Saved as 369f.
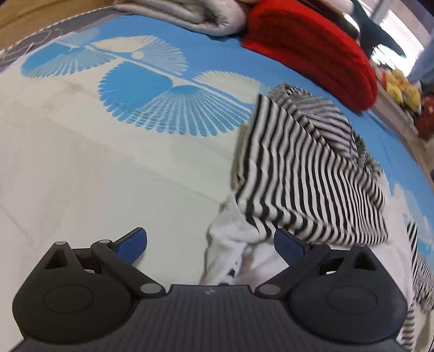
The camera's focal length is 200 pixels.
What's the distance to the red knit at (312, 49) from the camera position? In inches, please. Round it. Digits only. 20
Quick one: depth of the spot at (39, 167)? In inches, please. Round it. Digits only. 7
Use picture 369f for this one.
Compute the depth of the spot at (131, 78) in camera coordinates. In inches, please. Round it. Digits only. 12
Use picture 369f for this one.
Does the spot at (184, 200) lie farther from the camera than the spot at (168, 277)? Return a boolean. True
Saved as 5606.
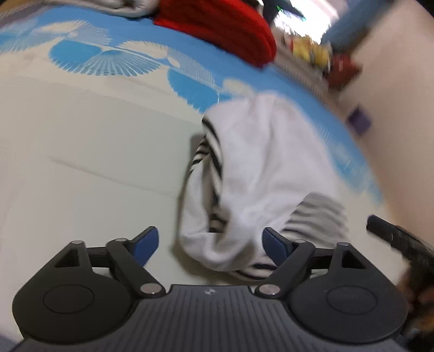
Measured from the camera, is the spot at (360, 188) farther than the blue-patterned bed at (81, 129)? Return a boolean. True
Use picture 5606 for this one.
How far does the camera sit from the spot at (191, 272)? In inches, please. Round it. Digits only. 8
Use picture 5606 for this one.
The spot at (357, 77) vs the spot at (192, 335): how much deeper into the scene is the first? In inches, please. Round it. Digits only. 47
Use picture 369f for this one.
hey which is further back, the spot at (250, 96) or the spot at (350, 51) spot at (350, 51)
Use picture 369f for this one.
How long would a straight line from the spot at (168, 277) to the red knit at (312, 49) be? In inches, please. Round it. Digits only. 30
